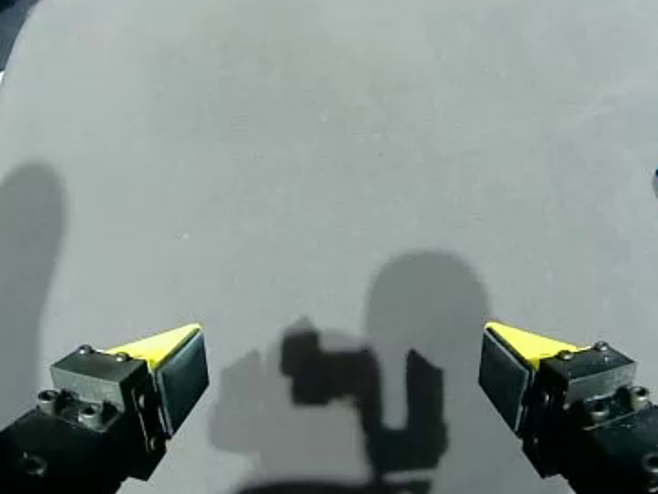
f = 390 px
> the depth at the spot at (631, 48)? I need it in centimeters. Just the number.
25.2
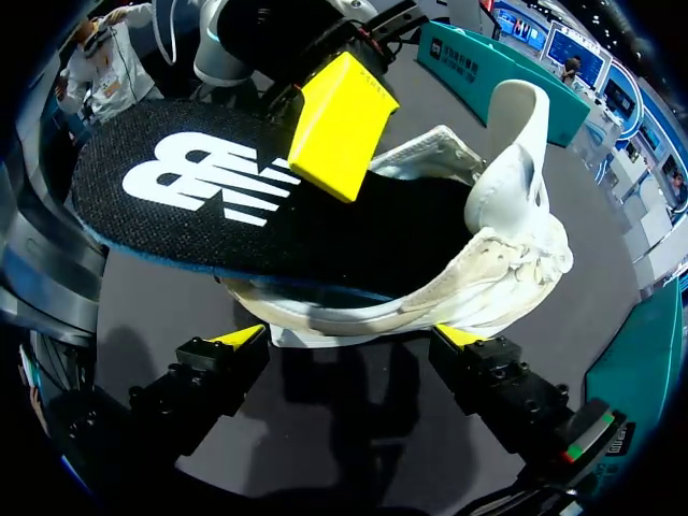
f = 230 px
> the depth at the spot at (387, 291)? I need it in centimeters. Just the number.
8.4
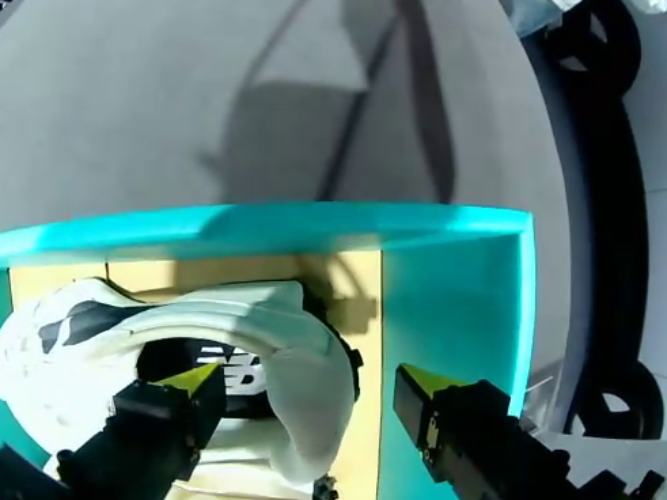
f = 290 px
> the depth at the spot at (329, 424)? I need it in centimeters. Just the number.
8.4
